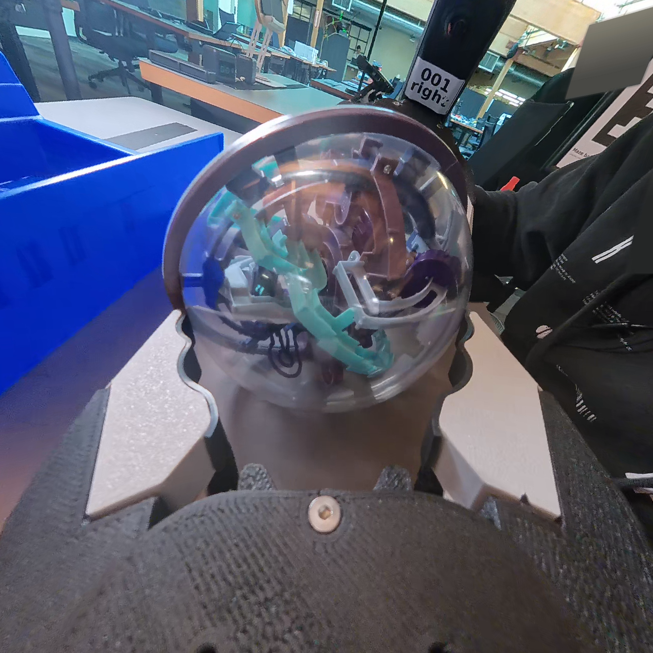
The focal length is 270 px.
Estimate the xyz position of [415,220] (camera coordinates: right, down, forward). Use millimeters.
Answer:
(35, -42, 109)

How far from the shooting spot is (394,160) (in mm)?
101

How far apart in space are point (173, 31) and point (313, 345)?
11.299 feet

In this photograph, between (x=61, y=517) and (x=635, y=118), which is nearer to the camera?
(x=61, y=517)

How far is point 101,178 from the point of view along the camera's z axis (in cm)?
15.5

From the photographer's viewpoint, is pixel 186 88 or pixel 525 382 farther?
pixel 186 88

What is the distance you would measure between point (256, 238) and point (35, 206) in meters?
0.115

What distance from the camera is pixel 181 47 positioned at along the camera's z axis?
244.9cm

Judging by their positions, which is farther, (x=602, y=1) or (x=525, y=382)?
(x=602, y=1)

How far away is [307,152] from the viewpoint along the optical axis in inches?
3.74

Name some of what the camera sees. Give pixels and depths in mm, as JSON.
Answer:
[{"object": "maze ball", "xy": [318, 261], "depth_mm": 104}, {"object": "blue bin", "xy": [88, 230], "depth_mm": 162}]

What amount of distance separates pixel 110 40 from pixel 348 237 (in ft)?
14.509

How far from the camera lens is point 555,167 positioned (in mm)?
664

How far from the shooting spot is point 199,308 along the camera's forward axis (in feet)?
0.377

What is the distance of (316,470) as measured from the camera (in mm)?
170

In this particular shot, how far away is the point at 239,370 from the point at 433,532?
9.8 cm

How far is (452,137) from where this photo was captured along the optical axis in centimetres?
22.6

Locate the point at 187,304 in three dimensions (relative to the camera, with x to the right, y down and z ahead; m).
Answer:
(-0.059, -0.009, 0.116)
